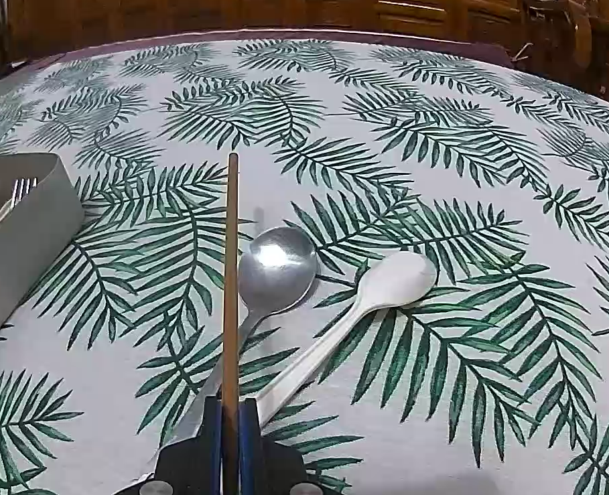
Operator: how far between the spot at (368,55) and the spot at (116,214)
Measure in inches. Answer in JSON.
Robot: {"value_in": 17.2}
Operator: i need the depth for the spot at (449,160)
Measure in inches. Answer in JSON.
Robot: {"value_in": 12.7}
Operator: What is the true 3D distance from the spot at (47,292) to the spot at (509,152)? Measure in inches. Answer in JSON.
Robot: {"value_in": 15.3}
